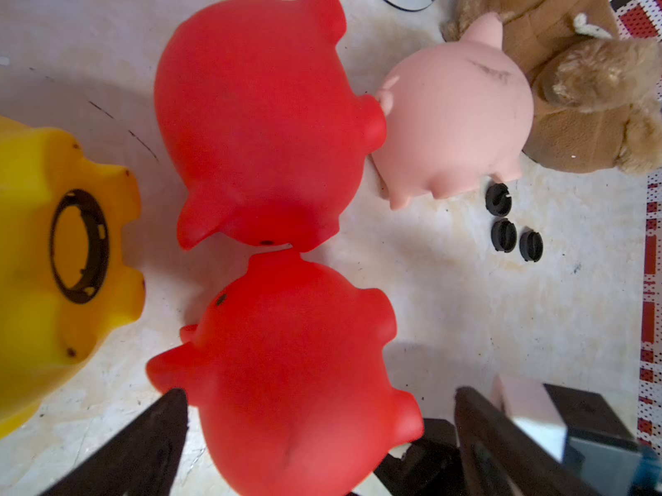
The spot at column 539, row 115 is how far from the camera? Use cm. Answer: 28.7 centimeters
The spot at column 469, row 426 is how far from the camera? Use cm. Answer: 8.8 centimeters
The spot at column 505, row 112 is how far from the camera? Use cm. Answer: 18.0 centimeters
The spot at column 295, row 406 is how far from the camera? Use cm. Answer: 10.5 centimeters
The spot at column 64, row 464 is how far from the camera? Use cm. Answer: 15.0 centimeters
